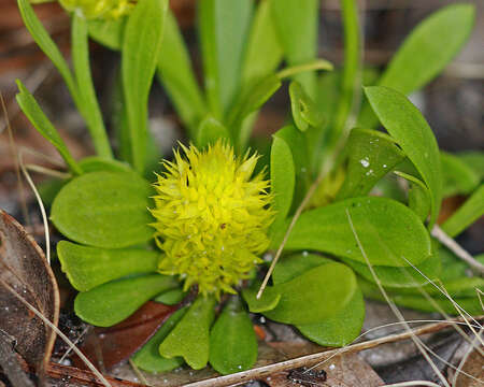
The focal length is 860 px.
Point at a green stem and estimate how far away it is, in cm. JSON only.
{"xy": [87, 87], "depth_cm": 12.3}
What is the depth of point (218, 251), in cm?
10.7
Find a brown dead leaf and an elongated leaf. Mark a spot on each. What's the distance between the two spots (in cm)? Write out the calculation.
Brown dead leaf: at (123, 337), depth ~ 11.4 cm
Elongated leaf: at (371, 229), depth ~ 11.3 cm
Difference in the image plane ~ 3.6 cm
Depth difference = 11.4 - 11.3 = 0.1 cm
Distance = sqrt(difference in the image plane**2 + depth difference**2) = sqrt(3.6**2 + 0.1**2) = 3.6 cm
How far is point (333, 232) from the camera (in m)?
0.12
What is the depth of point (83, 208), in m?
0.11
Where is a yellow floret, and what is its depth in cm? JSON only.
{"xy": [211, 217], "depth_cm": 10.4}
